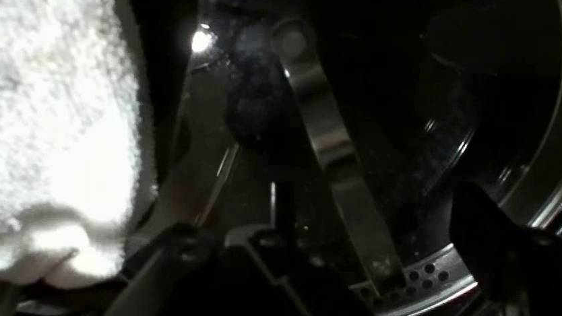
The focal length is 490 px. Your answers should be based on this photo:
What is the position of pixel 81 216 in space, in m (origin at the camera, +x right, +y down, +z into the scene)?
(-0.063, 0.019, 0.158)

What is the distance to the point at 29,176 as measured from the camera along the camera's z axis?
0.138 m

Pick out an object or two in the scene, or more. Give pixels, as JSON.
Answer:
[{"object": "glass lid", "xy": [414, 100]}, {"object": "metal strip", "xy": [336, 155]}]

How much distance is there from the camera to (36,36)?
0.109 metres

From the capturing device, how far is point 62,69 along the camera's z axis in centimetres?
11.6

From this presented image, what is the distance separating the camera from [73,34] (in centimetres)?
11.1

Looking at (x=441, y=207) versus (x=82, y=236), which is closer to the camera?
(x=82, y=236)

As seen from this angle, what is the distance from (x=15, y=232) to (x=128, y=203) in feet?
0.115

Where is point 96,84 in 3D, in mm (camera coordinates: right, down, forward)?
(-46, -18, 122)

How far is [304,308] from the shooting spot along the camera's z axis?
0.091m

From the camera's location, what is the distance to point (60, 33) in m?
0.110

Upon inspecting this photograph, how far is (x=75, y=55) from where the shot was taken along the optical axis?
115 millimetres

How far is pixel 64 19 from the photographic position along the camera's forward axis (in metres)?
0.108

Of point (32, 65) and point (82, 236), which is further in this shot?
point (82, 236)

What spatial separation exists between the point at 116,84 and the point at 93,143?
0.071 ft

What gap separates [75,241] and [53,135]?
5.0 cm

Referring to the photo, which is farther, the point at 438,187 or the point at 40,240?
the point at 438,187

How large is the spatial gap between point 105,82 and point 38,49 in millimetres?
17
